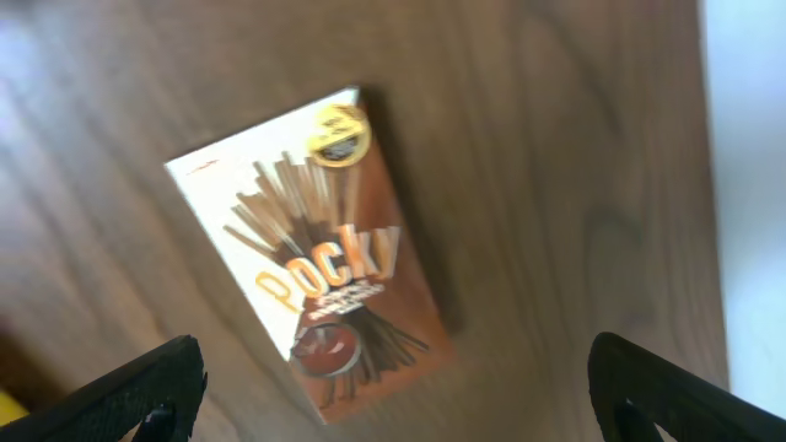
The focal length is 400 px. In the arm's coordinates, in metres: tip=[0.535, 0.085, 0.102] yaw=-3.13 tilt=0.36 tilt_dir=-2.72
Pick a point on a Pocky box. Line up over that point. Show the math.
Pocky box: at (312, 246)
Spot straight below the gripper: (325, 248)
Error right in the picture: about -0.005 m
Error up in the picture: about 0.001 m
Picture right, in the arm's axes = (cos(yaw), sin(yaw)) = (cos(-3.13), sin(-3.13)) = (-1.000, -0.012)
Picture up, in the arm's axes = (-sin(yaw), cos(yaw)) = (0.012, -1.000)
Move = error right * picture right + error up * picture up = -0.005 * (-1.000, -0.012) + 0.001 * (0.012, -1.000) = (0.005, -0.001) m
Goal = tip + move = (0.535, 0.085) + (0.005, -0.001) = (0.540, 0.084) m
Distance to move = sqrt(0.005^2 + (-0.001)^2) = 0.005 m
Lined up already (within 0.02 m)? 0.005 < 0.02, so yes
